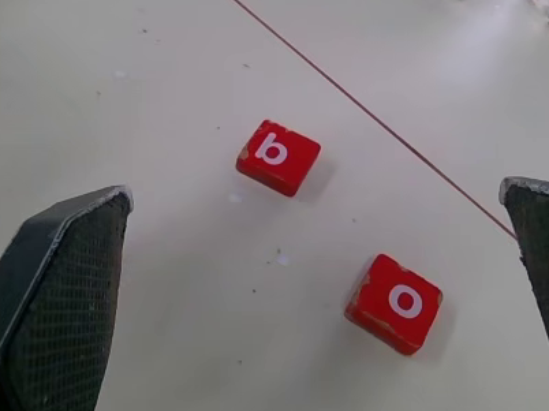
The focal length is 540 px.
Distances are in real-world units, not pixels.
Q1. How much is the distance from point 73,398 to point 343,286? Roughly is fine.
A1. approximately 16 cm

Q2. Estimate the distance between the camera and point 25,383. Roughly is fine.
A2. approximately 6 cm

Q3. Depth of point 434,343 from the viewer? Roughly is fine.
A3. approximately 22 cm

